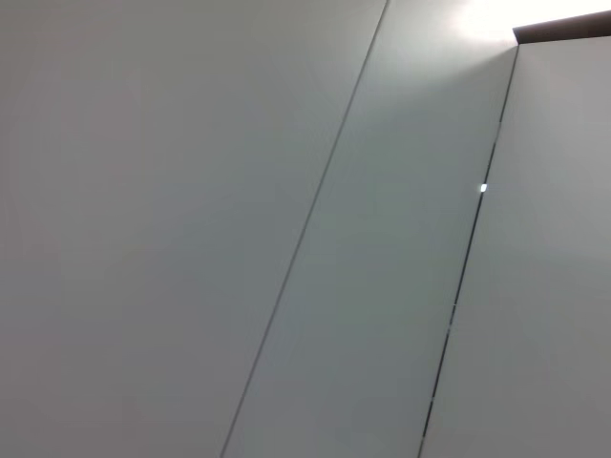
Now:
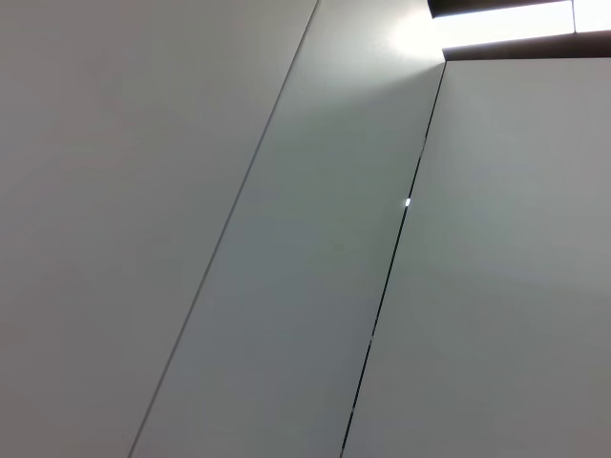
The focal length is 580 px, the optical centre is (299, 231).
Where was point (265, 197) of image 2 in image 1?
[343, 191]
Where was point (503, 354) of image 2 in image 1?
[588, 336]
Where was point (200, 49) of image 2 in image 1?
[278, 59]
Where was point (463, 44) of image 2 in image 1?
[536, 22]
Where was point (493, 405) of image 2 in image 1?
[578, 387]
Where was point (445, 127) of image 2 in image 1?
[519, 111]
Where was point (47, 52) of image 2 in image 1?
[150, 77]
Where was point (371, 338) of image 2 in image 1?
[449, 327]
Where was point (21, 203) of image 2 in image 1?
[136, 209]
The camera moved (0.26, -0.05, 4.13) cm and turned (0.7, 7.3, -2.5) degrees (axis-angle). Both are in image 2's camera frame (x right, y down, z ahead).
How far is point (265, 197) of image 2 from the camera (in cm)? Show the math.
Same point in image 1: (343, 191)
Lens distortion: small
Without the rotation = (343, 191) rotated by (-0.7, -7.3, 2.5) degrees = (271, 199)
Shift in x = 271 − 265 = 6 px, too small to triangulate
Depth by eye ≈ 62.1 cm
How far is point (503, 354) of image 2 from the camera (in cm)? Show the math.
Same point in image 1: (588, 336)
Lens distortion: small
Without the rotation = (588, 336) rotated by (-0.7, -7.3, 2.5) degrees = (497, 348)
Shift in x = 497 − 503 = -6 px, too small to triangulate
Depth by eye ≈ 80.1 cm
